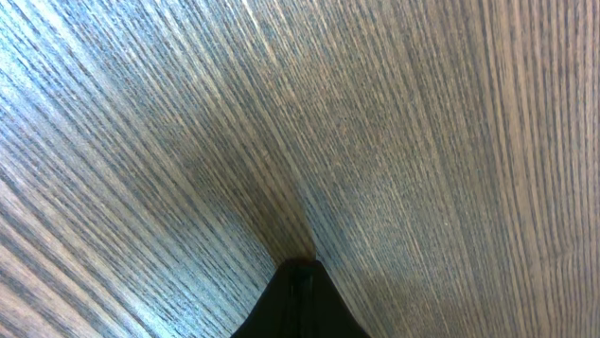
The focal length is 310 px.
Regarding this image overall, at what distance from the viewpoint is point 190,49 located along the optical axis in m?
0.070

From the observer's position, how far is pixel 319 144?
0.085 meters

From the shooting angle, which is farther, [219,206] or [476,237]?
[476,237]

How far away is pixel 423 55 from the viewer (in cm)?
8.3

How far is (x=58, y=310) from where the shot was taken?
0.084m

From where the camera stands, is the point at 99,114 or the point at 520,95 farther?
the point at 520,95

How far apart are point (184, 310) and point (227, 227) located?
0.031 meters

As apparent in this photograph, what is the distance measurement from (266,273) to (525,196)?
0.314 feet

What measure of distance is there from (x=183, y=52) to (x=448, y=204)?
0.300 ft

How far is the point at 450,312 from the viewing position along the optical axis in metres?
0.122

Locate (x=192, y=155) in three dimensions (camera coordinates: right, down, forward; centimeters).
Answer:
(-2.7, -0.3, 7.8)

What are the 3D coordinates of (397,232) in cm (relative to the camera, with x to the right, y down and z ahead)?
(3.2, 2.1, 10.2)

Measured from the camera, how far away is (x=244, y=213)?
0.285ft

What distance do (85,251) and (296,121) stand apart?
0.214ft

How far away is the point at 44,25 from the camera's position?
62 mm

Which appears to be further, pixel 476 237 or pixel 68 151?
pixel 476 237

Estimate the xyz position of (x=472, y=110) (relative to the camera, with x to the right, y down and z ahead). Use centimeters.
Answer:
(5.2, -1.8, 9.2)

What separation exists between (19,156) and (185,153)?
3.6 cm

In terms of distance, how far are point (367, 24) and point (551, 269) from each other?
12.9 cm

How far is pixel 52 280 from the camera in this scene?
8.1 centimetres

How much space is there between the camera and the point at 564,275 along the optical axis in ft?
0.429
